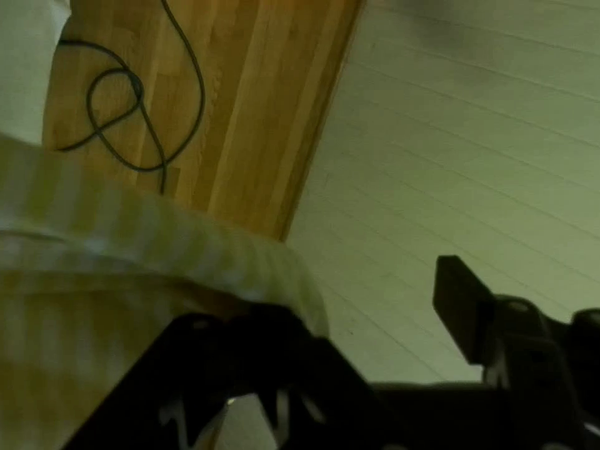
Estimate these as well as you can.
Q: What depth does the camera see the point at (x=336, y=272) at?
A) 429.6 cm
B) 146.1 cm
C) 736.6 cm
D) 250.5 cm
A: B
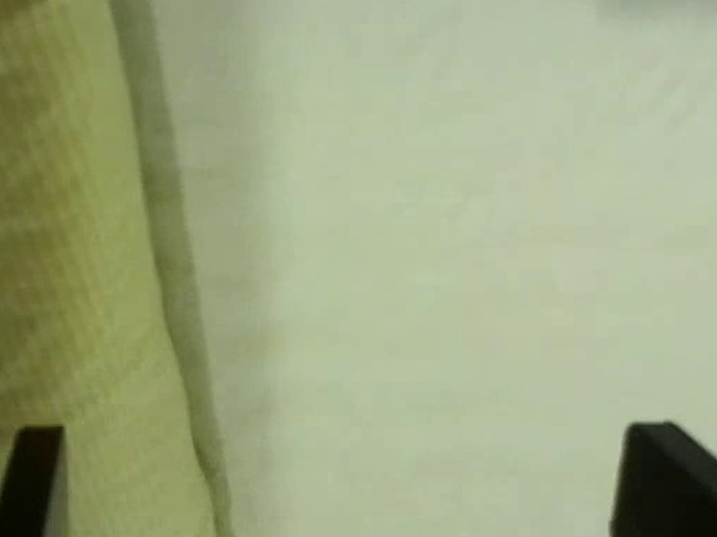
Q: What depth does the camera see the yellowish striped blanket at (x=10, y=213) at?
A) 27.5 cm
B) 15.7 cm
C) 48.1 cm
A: C
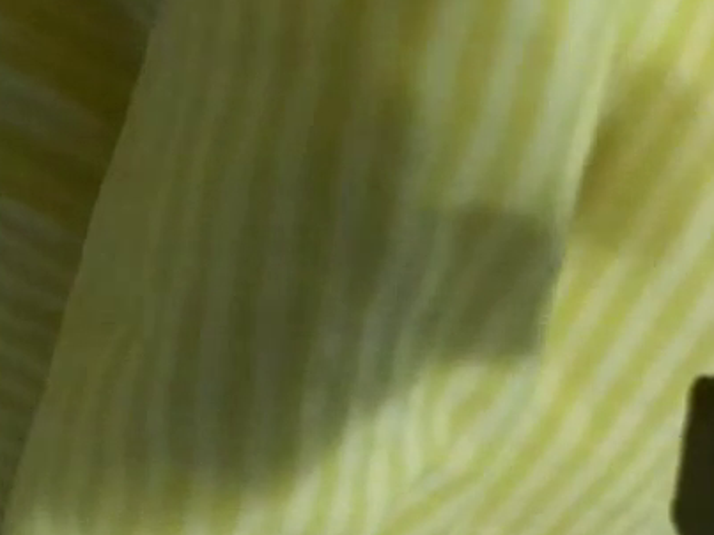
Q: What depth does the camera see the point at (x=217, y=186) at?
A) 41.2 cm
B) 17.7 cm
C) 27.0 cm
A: B
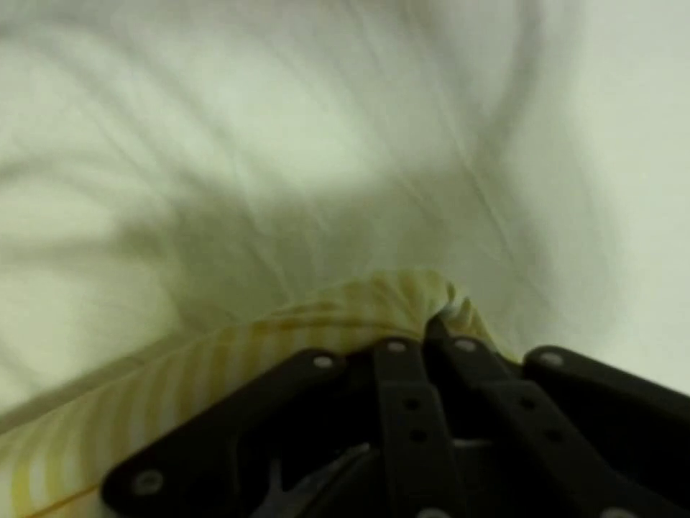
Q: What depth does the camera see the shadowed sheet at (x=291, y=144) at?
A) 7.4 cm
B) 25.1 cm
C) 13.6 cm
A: B
